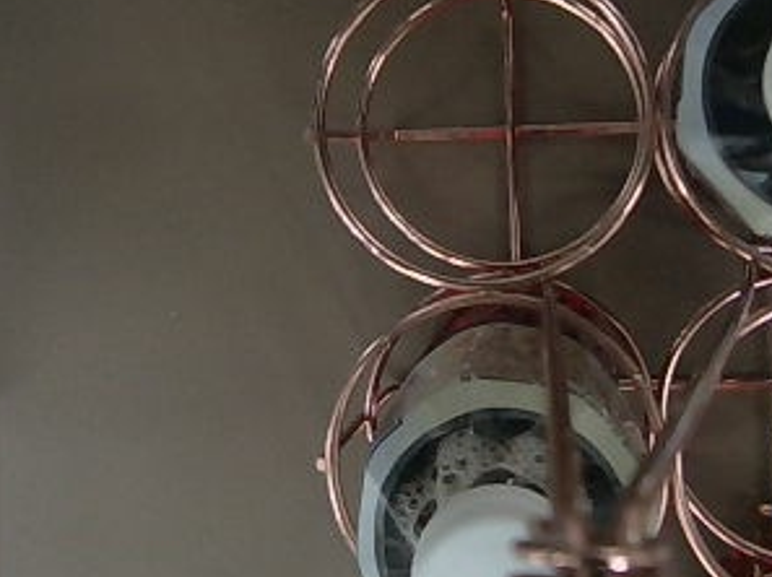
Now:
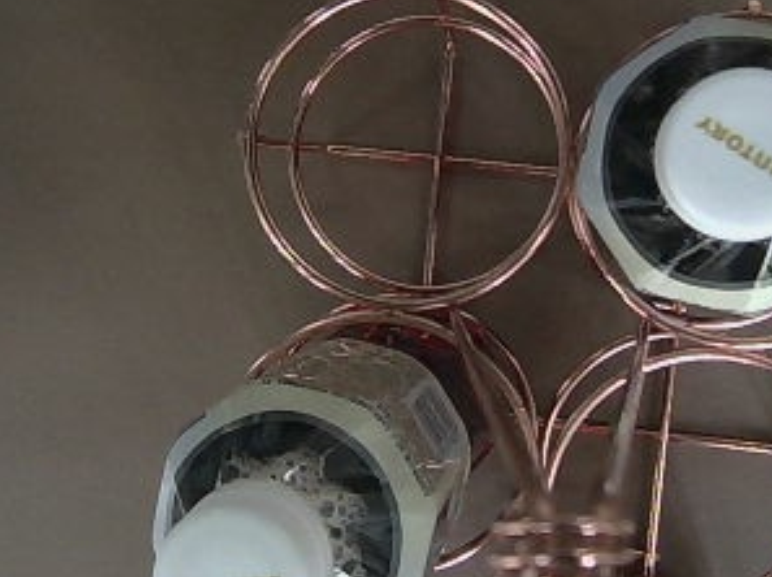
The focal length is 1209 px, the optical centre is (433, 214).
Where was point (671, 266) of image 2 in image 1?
out of view
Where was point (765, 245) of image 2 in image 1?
out of view
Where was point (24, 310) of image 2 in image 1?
[84, 283]
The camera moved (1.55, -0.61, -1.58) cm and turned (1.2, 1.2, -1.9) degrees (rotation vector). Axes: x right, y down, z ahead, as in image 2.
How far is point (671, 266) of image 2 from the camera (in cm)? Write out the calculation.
In image 1: out of view, so can't triangulate
Estimated depth ~ 24.8 cm
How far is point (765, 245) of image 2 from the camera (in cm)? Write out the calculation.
In image 1: out of view, so can't triangulate
Estimated depth ~ 24.1 cm
